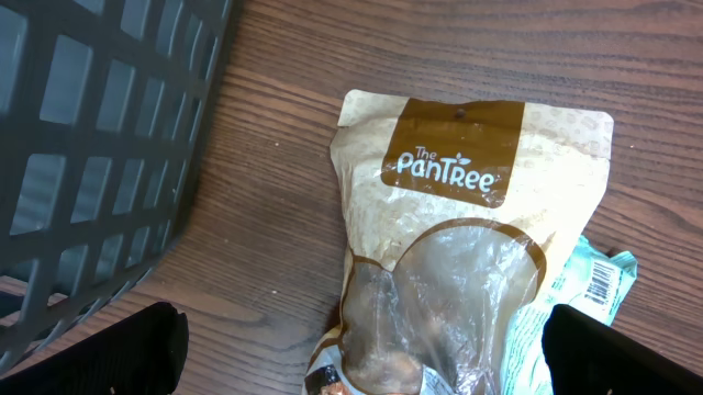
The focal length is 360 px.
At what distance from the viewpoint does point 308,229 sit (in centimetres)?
25.3

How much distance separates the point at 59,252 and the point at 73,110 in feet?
0.172

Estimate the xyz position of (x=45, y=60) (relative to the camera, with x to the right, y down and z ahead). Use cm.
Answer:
(-8.6, -3.9, 9.9)

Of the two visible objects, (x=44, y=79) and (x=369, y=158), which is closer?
(x=44, y=79)

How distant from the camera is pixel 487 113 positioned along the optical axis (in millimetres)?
206

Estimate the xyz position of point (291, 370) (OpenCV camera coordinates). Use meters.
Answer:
(-0.045, 0.126, 0.261)

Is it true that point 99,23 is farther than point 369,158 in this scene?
No

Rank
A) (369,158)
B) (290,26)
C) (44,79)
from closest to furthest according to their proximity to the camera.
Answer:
(44,79) < (369,158) < (290,26)

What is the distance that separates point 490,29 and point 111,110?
0.736 ft

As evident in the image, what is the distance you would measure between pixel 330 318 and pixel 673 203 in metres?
0.244

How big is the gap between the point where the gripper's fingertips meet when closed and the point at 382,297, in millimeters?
108

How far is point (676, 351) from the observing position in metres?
0.238

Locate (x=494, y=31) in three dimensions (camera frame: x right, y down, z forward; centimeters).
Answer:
(9.4, -11.2, 23.6)

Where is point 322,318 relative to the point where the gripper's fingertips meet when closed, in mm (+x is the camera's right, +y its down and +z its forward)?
(-21, 53, 161)

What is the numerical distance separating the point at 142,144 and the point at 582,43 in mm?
268

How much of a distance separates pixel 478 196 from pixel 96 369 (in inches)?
6.92

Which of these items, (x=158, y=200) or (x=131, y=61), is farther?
(x=158, y=200)

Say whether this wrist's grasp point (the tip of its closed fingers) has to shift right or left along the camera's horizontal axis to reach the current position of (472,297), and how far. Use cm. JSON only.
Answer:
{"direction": "right", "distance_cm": 6.4}

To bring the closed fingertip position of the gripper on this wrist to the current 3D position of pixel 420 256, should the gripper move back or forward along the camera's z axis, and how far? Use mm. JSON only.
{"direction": "forward", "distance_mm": 101}

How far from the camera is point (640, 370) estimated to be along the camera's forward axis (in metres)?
0.062

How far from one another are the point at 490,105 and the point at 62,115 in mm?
200

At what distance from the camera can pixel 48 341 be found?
0.136 metres

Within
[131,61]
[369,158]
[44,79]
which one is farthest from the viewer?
[369,158]

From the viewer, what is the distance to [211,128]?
0.254 meters

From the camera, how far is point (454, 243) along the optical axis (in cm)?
19.5

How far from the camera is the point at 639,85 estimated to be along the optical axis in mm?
231

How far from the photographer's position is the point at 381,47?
242 mm
